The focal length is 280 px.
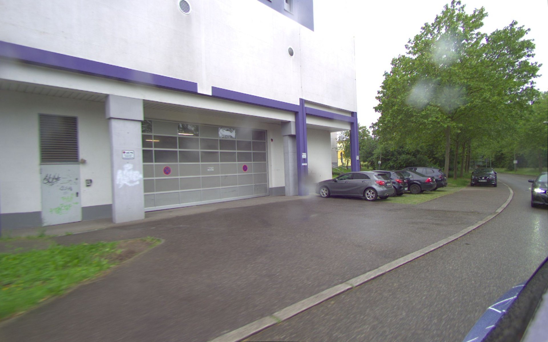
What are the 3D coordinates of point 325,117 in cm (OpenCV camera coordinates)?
(385, -336, 1966)

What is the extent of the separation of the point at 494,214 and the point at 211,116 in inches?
501

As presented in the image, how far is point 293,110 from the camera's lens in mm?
16735

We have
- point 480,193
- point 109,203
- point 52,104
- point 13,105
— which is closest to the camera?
point 13,105

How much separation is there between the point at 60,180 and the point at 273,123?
11.8 meters

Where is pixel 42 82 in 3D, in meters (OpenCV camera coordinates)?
(-6.95, -2.49, 8.62)

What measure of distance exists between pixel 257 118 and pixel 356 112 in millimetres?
9573

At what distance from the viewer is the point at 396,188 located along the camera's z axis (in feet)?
51.6

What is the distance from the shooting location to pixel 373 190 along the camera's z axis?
13.9m

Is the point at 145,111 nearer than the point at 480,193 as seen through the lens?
Yes

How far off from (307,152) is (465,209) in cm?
878

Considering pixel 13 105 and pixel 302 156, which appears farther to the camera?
pixel 302 156

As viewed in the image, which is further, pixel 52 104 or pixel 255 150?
pixel 255 150

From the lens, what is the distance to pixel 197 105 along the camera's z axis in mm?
12442

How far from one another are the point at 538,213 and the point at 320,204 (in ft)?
25.4

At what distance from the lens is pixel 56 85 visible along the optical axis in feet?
29.1

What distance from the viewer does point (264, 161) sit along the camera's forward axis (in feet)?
60.3

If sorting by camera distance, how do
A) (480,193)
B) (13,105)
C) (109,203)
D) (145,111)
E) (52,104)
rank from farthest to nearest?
(480,193) → (145,111) → (109,203) → (52,104) → (13,105)

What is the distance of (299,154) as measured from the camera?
17090 millimetres

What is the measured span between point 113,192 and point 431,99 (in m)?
22.1

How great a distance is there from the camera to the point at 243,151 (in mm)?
17136

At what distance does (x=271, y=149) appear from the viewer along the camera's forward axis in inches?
723

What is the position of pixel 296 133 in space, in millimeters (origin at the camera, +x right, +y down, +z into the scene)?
(1584, -1997, 17266)
